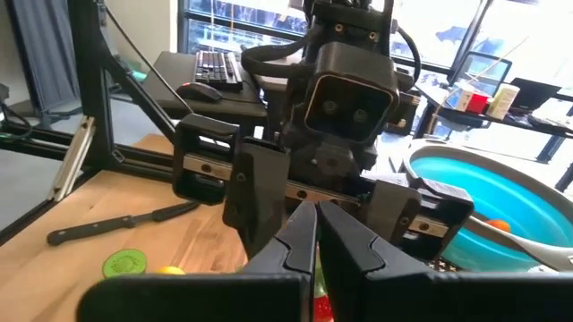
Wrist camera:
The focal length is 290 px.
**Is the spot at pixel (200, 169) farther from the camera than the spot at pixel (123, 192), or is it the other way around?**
The spot at pixel (123, 192) is further.

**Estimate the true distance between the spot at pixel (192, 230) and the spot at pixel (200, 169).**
I get 33.0 cm.

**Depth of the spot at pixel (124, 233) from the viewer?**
That's 43.2 cm.

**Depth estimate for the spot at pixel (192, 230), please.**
The depth is 46.7 cm.

